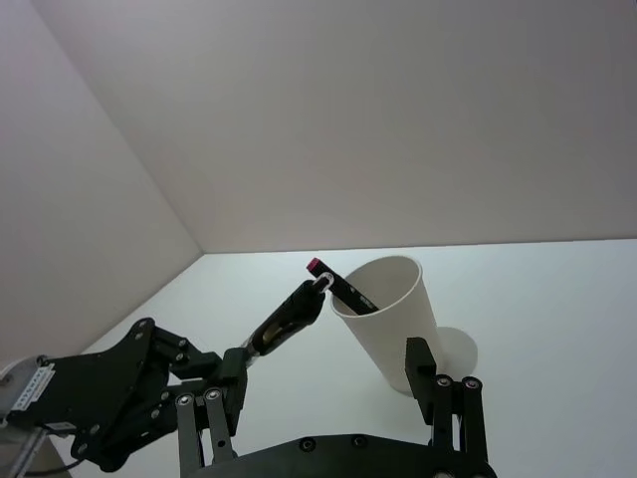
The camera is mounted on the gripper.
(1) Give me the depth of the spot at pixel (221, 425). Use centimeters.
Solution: 13.4 centimeters
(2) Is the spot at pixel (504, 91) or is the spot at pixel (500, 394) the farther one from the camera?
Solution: the spot at pixel (504, 91)
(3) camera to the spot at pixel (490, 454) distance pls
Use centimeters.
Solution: 31.1 centimeters
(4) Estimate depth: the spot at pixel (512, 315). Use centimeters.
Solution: 41.1 centimeters
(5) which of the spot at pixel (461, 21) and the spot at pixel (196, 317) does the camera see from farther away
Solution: the spot at pixel (196, 317)
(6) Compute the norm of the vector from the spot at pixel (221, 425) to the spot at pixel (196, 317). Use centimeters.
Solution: 65.2 centimeters
